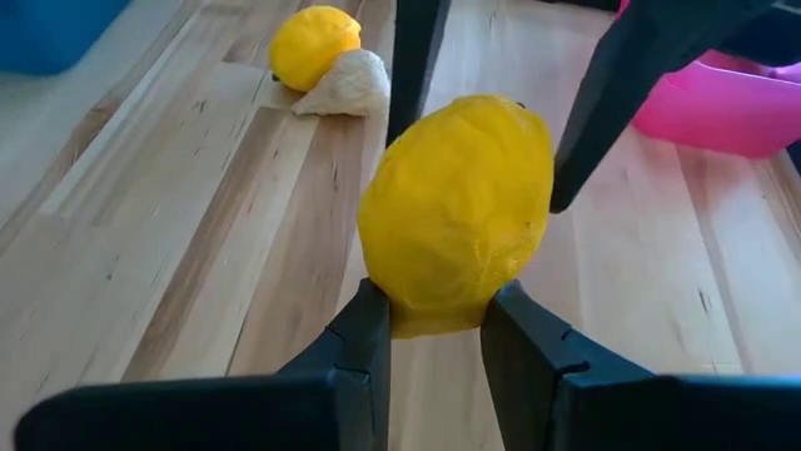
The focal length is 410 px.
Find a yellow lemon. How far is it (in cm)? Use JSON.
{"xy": [457, 194], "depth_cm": 8.8}
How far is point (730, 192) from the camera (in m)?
0.29
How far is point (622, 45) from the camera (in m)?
0.10
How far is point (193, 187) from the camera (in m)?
0.24
